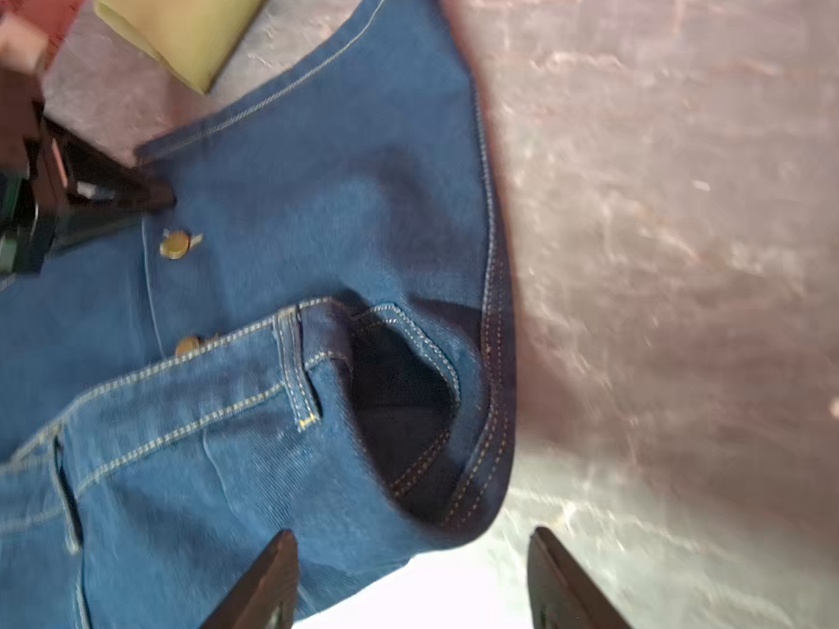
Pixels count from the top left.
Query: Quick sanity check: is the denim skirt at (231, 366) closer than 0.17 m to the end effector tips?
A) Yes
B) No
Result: A
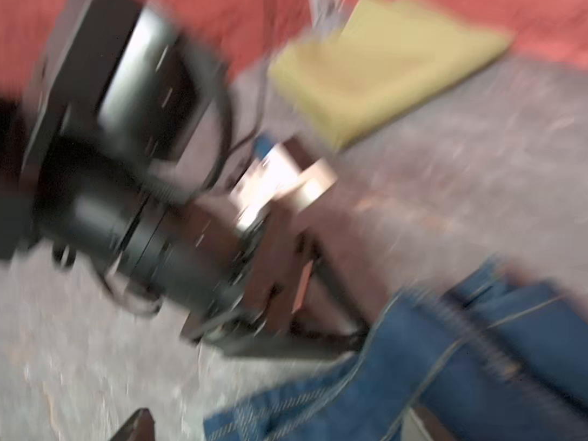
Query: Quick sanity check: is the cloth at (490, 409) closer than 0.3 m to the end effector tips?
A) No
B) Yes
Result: B
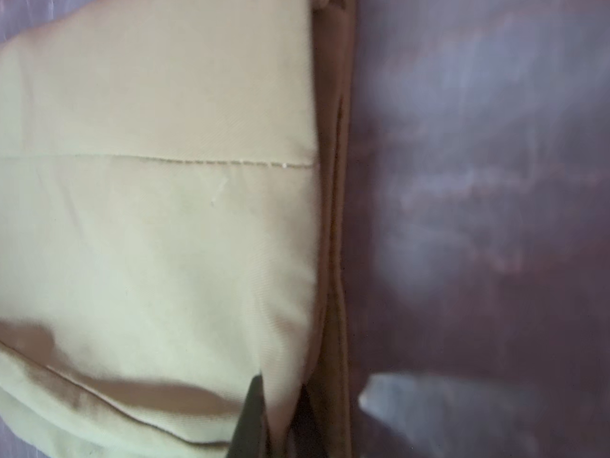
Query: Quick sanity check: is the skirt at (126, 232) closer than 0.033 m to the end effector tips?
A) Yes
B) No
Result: B
